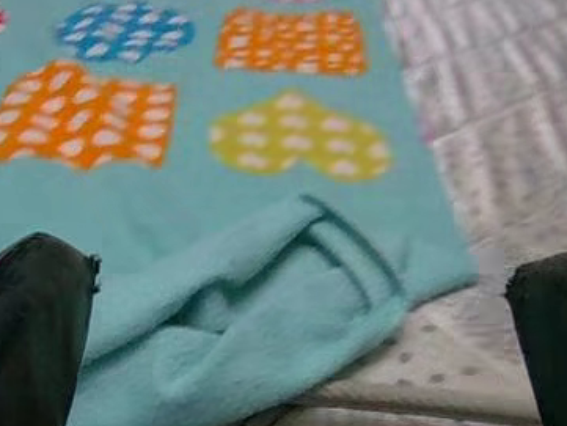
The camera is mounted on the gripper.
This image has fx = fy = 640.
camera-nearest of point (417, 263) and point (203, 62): Point (417, 263)
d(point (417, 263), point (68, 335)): 29.5 cm
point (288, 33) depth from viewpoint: 61.9 cm
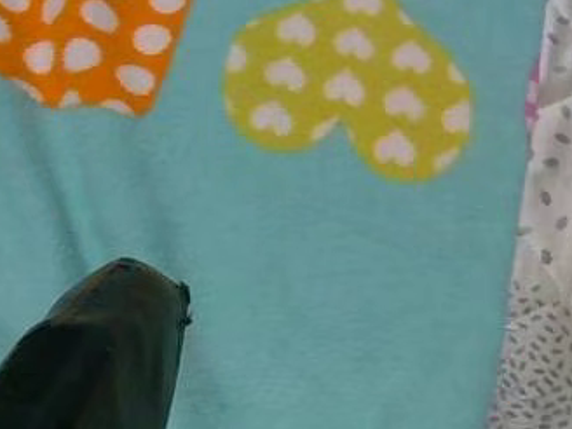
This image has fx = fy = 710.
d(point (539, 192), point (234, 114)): 15.8 cm
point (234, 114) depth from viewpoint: 36.1 cm
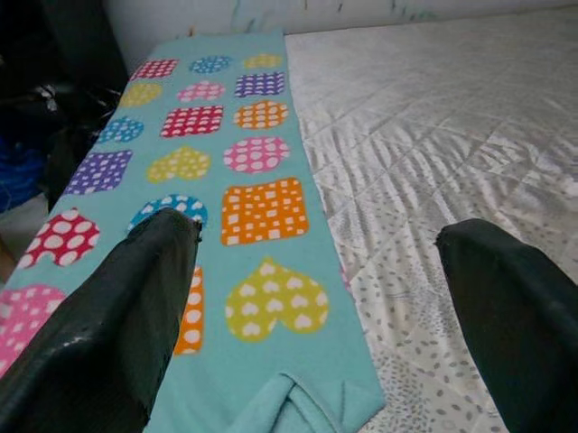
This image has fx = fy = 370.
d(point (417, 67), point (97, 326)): 108.1 cm
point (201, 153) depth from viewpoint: 73.6 cm
